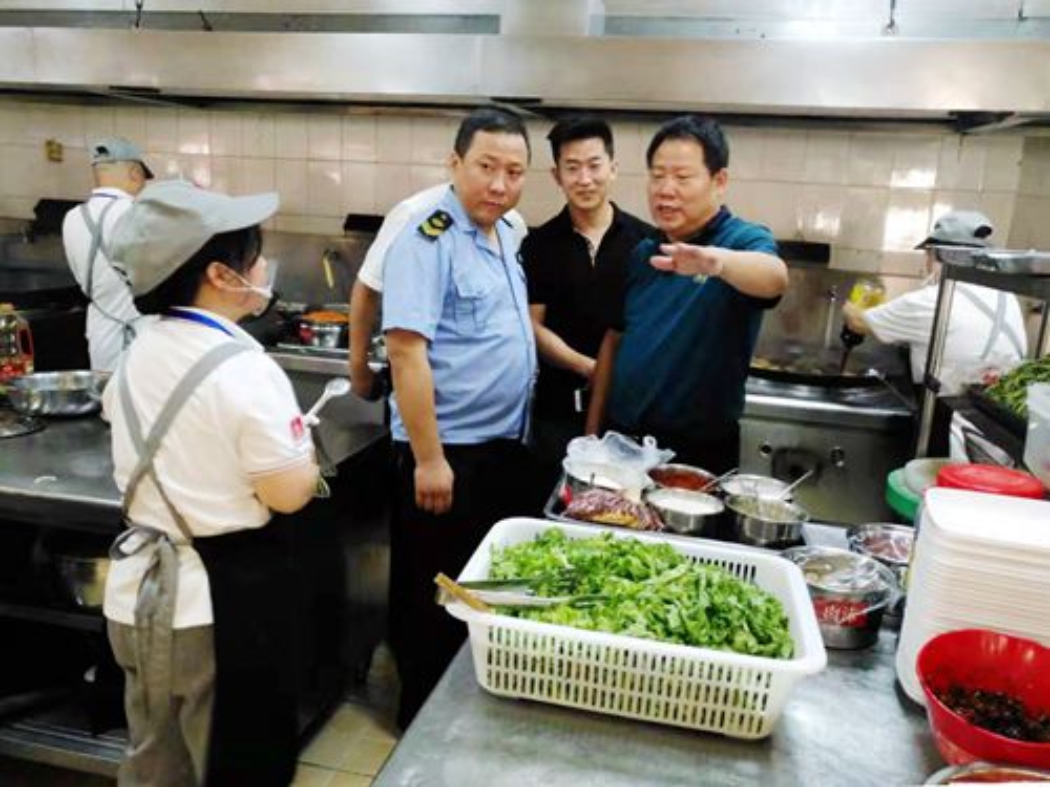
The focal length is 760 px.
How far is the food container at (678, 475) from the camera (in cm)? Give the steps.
Edges: (648, 473), (715, 480)
Real size: about 15.2 cm
Apparent size = sqrt((715 - 648)^2 + (480 - 473)^2) = 67 px
Distance from the camera = focal length * real size / apparent size = 760 * 15.2 / 67 = 172.4 cm
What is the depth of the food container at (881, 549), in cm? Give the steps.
Edges: (847, 540), (914, 540)
Real size: about 13.1 cm
Apparent size = 914 - 847 = 67 px
Distance from the camera = focal length * real size / apparent size = 760 * 13.1 / 67 = 148.6 cm
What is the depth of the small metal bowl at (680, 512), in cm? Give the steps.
Edges: (645, 498), (724, 511)
Real size: about 16.3 cm
Apparent size = sqrt((724 - 645)^2 + (511 - 498)^2) = 80 px
Distance from the camera = focal length * real size / apparent size = 760 * 16.3 / 80 = 154.8 cm
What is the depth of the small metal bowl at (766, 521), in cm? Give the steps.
Edges: (727, 510), (805, 521)
Real size: about 15.8 cm
Apparent size = sqrt((805 - 727)^2 + (521 - 510)^2) = 79 px
Distance from the camera = focal length * real size / apparent size = 760 * 15.8 / 79 = 152.0 cm
